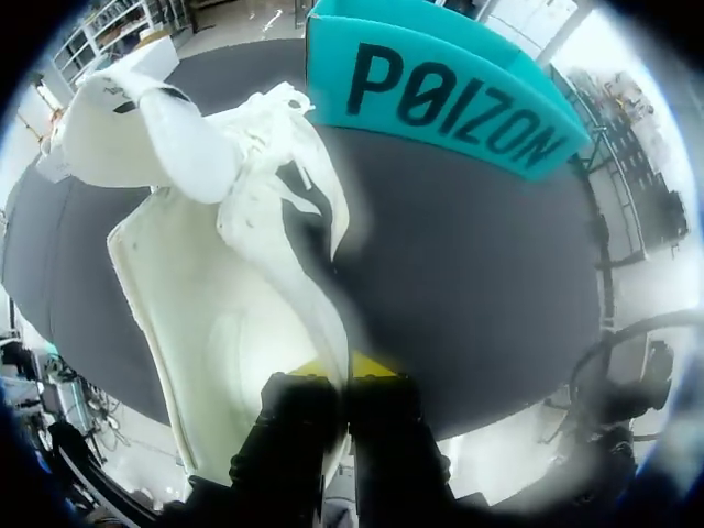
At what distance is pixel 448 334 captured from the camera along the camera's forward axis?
23.2 centimetres

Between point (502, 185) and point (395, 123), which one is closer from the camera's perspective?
point (395, 123)

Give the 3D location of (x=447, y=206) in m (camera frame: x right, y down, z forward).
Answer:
(0.126, -0.075, 0.260)

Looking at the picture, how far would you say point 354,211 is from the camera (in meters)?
0.245

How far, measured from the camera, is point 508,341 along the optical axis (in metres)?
0.239

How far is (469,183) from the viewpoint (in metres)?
0.272

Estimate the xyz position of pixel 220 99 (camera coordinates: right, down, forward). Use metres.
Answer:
(-0.197, -0.267, 0.259)

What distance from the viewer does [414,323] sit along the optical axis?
0.231 metres

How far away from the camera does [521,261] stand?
0.261 metres

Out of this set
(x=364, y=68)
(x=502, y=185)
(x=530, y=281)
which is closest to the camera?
(x=364, y=68)

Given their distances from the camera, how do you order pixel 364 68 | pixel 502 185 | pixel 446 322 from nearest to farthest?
pixel 364 68, pixel 446 322, pixel 502 185

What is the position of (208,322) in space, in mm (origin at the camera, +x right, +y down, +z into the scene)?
(-98, 40, 144)

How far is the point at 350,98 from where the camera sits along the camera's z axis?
8.47 inches

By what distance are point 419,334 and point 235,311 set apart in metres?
0.179

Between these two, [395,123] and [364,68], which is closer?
[364,68]

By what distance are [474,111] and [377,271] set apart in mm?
228

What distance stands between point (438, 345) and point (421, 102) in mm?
275

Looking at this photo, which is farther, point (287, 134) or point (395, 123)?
point (395, 123)

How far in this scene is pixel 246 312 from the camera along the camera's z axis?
5.84 inches

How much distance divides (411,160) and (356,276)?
0.168 m

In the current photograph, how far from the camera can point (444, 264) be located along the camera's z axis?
9.67 inches

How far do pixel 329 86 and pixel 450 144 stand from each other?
0.179m

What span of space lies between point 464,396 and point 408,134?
1.113 ft
